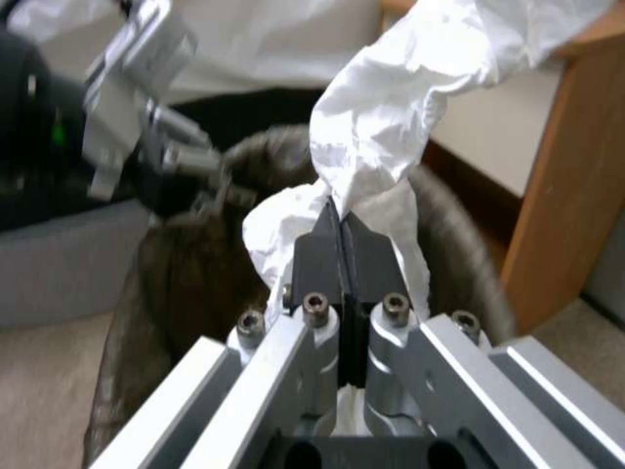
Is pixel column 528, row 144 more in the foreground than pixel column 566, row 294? yes
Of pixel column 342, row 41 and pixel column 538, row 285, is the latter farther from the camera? no
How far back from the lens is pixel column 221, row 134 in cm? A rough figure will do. 66
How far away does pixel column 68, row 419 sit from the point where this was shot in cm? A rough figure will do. 57
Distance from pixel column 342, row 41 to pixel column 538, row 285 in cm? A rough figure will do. 52
